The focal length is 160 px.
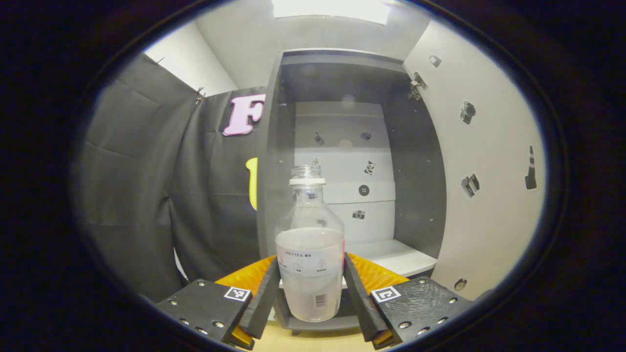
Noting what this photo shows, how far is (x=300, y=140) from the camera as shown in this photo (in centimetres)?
53.8

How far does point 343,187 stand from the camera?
0.53m

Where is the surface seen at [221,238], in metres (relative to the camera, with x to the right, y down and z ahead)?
(-0.451, 0.339, 0.632)

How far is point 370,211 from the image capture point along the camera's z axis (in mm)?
536

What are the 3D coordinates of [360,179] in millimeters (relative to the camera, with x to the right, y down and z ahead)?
(175, 4, 546)

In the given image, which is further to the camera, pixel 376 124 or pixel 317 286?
pixel 376 124

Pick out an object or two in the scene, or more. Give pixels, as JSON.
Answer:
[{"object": "open cabinet door", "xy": [483, 186]}, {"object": "open grey cabinet", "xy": [342, 146]}, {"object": "clear plastic bottle", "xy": [308, 254]}]

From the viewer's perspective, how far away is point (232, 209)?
66.2 cm

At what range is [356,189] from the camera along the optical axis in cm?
53.6

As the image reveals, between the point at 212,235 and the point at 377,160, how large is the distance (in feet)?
2.80

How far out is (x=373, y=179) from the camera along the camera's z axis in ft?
1.80

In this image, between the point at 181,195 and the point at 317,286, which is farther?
the point at 181,195

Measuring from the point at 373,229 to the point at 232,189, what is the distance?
656 millimetres

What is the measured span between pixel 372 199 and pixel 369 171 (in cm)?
11.9

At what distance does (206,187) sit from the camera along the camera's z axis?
2.189ft

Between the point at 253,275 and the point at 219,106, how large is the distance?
94.0cm

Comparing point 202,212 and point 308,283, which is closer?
point 308,283

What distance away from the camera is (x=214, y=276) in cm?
56.9
